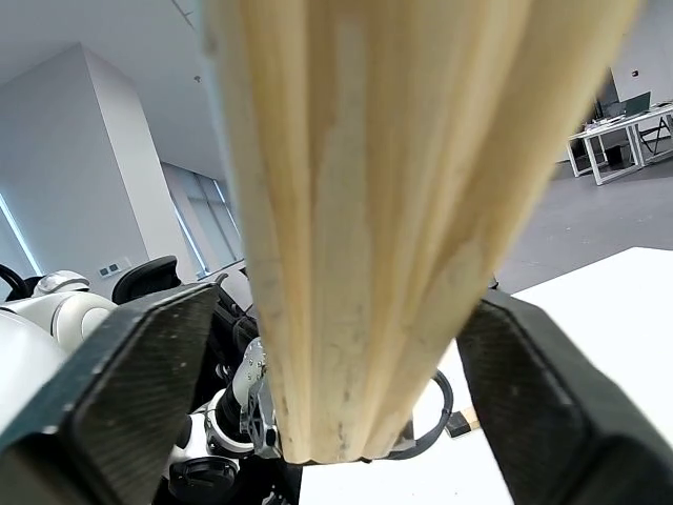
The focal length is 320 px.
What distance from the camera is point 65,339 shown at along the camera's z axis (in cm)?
24.0

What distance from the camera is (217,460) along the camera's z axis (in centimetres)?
35.7

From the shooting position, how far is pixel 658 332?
40.6 cm

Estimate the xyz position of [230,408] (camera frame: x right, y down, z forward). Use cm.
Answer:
(-11.5, 15.3, 36.4)

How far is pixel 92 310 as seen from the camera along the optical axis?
0.876 ft

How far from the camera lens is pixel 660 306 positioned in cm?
44.9

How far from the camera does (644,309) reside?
45.8cm

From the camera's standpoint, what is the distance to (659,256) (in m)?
0.569

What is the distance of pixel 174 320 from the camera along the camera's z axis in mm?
78

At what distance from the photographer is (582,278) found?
2.038 feet
